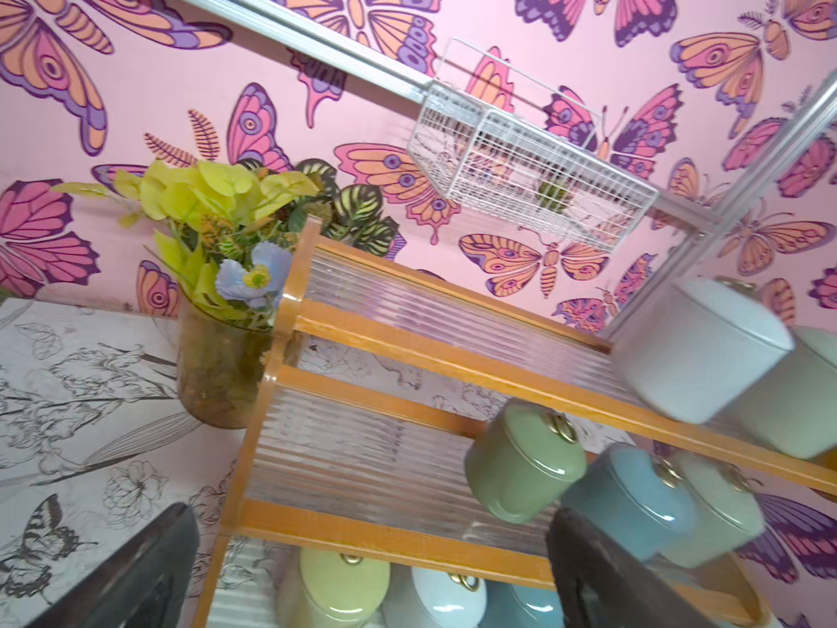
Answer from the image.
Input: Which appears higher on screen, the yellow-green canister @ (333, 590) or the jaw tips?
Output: the jaw tips
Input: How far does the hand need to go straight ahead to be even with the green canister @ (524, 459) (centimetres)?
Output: 14.4 cm
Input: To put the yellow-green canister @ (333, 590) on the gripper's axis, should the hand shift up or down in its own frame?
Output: down
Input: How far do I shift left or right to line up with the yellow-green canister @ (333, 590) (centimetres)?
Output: left 3.2 cm
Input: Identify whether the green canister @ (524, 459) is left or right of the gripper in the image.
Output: right
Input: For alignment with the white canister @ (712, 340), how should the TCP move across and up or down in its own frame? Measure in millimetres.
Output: right 216 mm, down 28 mm
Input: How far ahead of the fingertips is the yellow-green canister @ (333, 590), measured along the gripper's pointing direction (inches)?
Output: 3.7 in
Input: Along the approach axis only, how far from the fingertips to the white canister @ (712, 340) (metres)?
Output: 0.139 m
